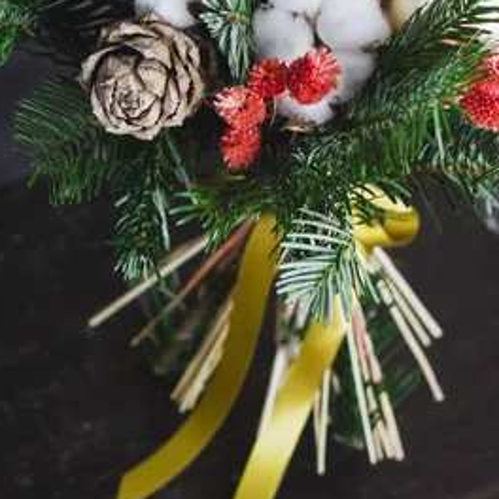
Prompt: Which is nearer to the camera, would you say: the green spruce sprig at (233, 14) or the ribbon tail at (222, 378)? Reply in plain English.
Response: It's the green spruce sprig.

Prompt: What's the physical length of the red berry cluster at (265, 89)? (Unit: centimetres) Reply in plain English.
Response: 6.5 centimeters, roughly.

